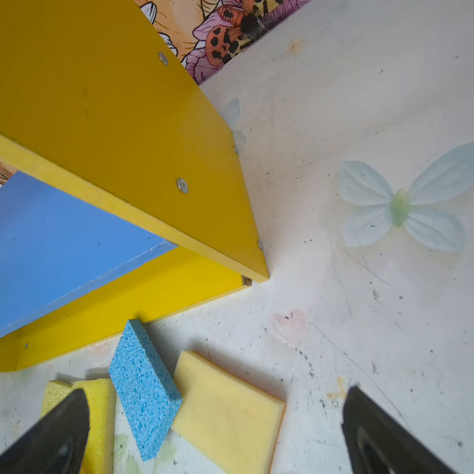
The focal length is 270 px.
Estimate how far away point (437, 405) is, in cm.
18.6
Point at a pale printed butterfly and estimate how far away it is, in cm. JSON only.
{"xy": [434, 228], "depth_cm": 21.1}
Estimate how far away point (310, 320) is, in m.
0.244
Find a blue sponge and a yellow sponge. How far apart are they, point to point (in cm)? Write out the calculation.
Blue sponge: pixel (144, 386), depth ≈ 28.8 cm
Yellow sponge: pixel (228, 417), depth ≈ 24.3 cm
Gap across the image ≈ 8.9 cm
Depth gap = 28.8 − 24.3 = 4.5 cm
Distance = √(gap across the image² + depth gap²) = √(8.9² + 4.5²) = 10.0 cm
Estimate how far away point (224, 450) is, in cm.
24.0
